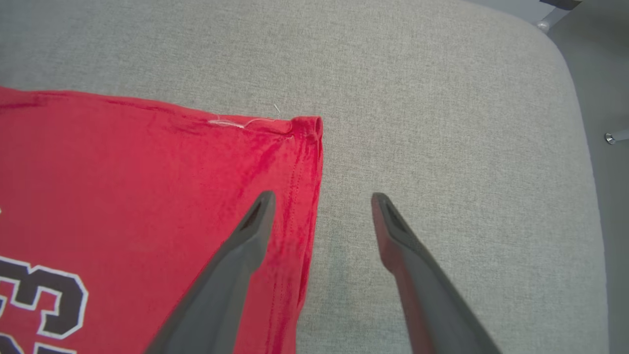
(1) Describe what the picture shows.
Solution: Two dark gripper fingers reach over a grey, rounded surface, where a red cloth with dark, white-edged lettering or numbering lies on the left.
(2) If I'm looking through this camera, how far away is the spot at pixel (383, 23)? Roughly is fine.
Solution: 238 mm
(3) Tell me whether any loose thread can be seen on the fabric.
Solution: Yes, near its top edge.
(4) Estimate depth: the red hem at (300, 196). Roughly is fine.
Solution: 178 mm
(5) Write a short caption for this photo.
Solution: A gripper hovers over the corner of a red cloth on a grey surface.
